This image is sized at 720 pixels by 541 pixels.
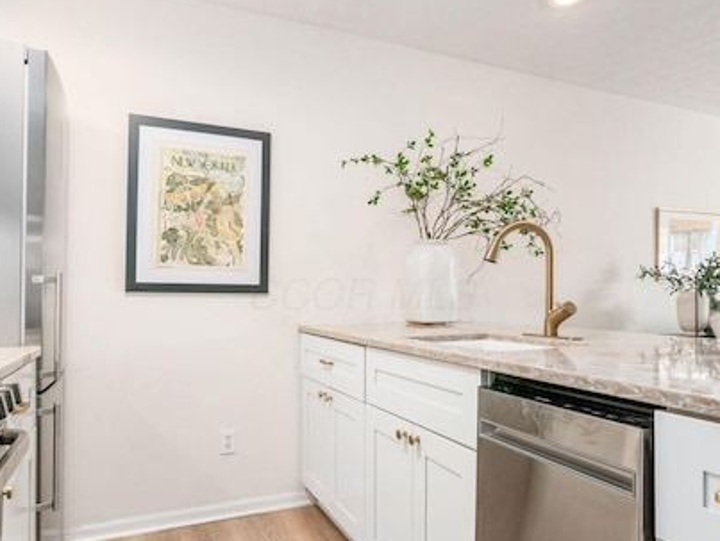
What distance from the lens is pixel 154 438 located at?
237cm

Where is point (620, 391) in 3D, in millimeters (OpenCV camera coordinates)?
(477, 223, 960)

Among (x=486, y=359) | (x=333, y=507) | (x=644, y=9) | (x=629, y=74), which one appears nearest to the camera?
(x=486, y=359)

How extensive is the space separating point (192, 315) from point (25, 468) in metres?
1.07

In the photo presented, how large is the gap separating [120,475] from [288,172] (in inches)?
63.2

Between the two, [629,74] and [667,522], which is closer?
[667,522]

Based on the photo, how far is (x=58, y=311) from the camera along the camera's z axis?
6.19 feet

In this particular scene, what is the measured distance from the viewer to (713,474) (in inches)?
31.9

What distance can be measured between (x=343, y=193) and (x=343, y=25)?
86cm

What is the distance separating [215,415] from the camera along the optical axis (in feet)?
8.16

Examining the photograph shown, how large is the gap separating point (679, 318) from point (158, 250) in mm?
3517

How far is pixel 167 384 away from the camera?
2.41 m

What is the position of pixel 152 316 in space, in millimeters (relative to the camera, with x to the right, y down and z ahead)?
(-937, 213, 2396)

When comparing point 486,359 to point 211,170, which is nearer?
point 486,359

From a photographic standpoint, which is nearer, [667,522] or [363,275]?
[667,522]

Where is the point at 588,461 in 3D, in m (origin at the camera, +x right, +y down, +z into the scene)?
(0.44, 0.37, 1.01)

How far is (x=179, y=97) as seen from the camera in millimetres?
2502

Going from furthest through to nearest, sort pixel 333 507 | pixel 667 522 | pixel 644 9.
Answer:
pixel 644 9 > pixel 333 507 > pixel 667 522

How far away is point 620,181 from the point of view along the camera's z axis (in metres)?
3.73

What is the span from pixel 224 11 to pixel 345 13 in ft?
1.92

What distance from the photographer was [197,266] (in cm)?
247

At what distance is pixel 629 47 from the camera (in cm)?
302

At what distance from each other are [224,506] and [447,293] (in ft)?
4.78
